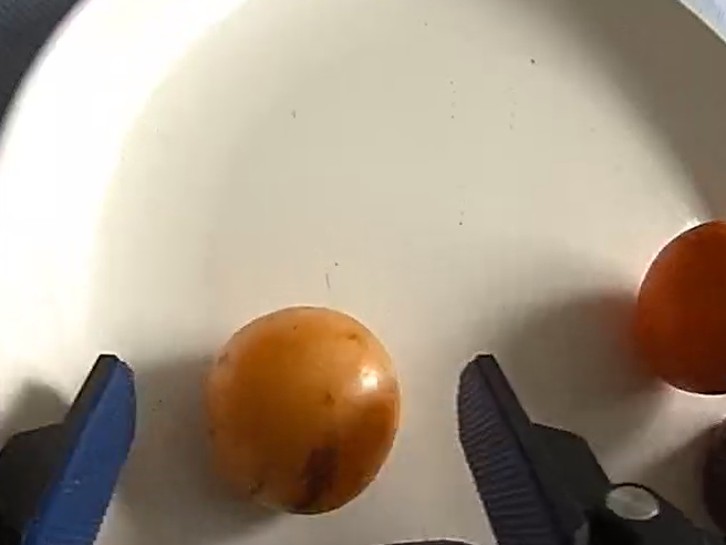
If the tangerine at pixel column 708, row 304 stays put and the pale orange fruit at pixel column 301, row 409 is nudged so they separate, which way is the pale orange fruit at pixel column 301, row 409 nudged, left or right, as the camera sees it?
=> left
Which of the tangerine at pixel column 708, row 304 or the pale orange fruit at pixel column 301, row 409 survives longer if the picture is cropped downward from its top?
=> the pale orange fruit
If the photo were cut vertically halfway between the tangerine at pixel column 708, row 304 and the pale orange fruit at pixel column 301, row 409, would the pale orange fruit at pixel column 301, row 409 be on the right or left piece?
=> left
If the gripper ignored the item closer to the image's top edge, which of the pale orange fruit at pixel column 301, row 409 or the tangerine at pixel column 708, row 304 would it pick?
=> the pale orange fruit
